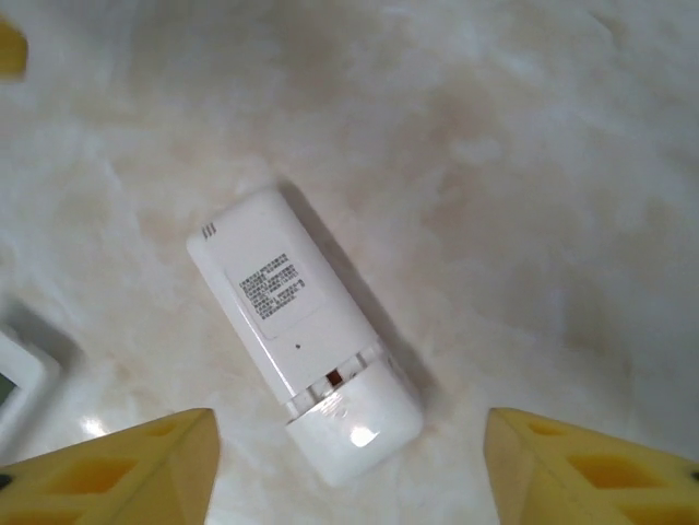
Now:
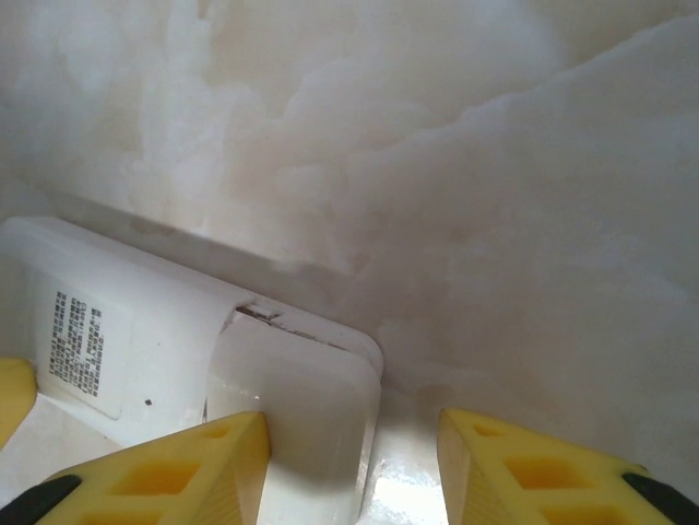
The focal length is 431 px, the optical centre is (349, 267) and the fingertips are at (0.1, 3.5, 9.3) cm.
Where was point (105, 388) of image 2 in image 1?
[273, 320]
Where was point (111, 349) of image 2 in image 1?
[295, 306]
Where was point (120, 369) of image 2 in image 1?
[293, 318]
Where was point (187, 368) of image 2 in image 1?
[338, 347]
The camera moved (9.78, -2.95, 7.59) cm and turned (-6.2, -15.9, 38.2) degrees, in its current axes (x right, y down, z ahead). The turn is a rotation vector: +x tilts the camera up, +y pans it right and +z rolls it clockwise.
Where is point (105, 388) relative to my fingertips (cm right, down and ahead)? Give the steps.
Match in image 1: (273, 320)
Lens distortion: small
With the camera's turn undone = (273, 320) rotated by (6.2, 15.9, -38.2) degrees = (419, 273)
Disparity in x = 419 - 105 = 314 px
Pixels from centre = 419 - 349 = 70 px
Depth = (focal length * move right - pixels from centre * move ahead) / disparity = (431 * 9.78 - 70 * 7.59) / 314 = (4215.18 - 531.3) / 314 = 3683.88 / 314 = 11.7 cm
Right of the camera = (x - centre x) * depth / focal length = (105 - 349) * 11.7 / 431 = -6.6 cm
Down from the camera = (y - centre y) * depth / focal length = (388 - 267) * 11.7 / 431 = 3.3 cm
Offset = (right, down, depth) - fingertips = (-6.6, 3.3, 11.7) - (0.1, 3.5, 9.3) = (-6.7, -0.2, 2.4) cm
Would the fingertips close on that exact spot? no
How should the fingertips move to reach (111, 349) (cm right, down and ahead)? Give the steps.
Match in image 1: (295, 306)
Lens distortion: small
With the camera's turn undone = (295, 306) rotated by (6.2, 15.9, -38.2) degrees = (428, 249)
Disparity in x = 428 - 111 = 317 px
Pixels from centre = 428 - 349 = 79 px
Depth = (focal length * move right - pixels from centre * move ahead) / disparity = (431 * 9.78 - 79 * 7.59) / 317 = (4215.18 - 599.61) / 317 = 3615.57 / 317 = 11.4 cm
Right of the camera = (x - centre x) * depth / focal length = (111 - 349) * 11.4 / 431 = -6.3 cm
Down from the camera = (y - centre y) * depth / focal length = (349 - 267) * 11.4 / 431 = 2.2 cm
Offset = (right, down, depth) - fingertips = (-6.3, 2.2, 11.4) - (0.1, 3.5, 9.3) = (-6.4, -1.3, 2.1) cm
Would the fingertips close on that exact spot? no
